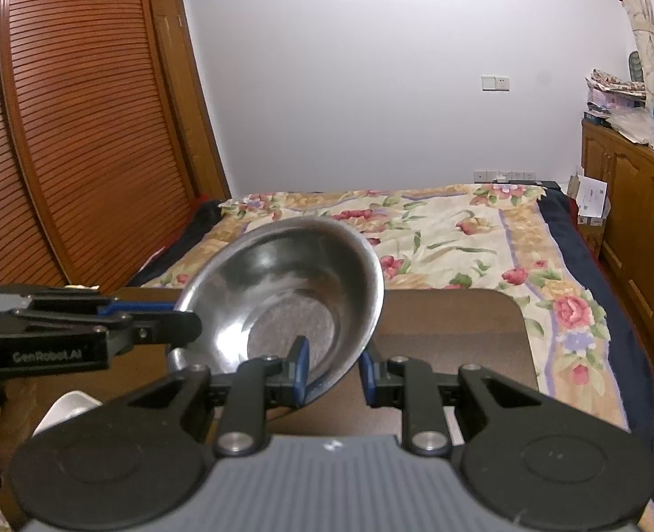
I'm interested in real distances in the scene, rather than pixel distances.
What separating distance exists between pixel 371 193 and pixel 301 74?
3.289 ft

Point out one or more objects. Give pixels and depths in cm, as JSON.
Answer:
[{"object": "slatted wooden door", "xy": [87, 130], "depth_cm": 79.8}, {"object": "bowl", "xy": [296, 278], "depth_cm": 19.7}, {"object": "floral cover", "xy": [467, 242], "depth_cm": 90.3}, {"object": "dark brown table", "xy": [467, 330], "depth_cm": 29.5}]

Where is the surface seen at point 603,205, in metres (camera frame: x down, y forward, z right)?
(-0.318, 1.237, 1.440)

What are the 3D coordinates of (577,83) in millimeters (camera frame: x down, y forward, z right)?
(-1069, 1262, 1447)

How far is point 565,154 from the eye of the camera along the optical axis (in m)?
1.53

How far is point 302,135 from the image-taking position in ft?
6.50

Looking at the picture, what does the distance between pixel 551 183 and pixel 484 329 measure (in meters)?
1.87

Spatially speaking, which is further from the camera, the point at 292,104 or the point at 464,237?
the point at 292,104

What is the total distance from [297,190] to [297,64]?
0.86 m

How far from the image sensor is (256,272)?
20.1cm

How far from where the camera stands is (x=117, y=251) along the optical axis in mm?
969

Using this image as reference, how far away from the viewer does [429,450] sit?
50 millimetres

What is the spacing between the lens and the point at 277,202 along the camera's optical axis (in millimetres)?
1404

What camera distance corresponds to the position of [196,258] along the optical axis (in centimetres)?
107.3

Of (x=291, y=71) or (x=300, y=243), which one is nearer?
(x=300, y=243)

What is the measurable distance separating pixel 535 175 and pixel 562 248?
1191 millimetres

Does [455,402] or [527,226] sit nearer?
[455,402]

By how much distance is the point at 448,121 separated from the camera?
1688mm
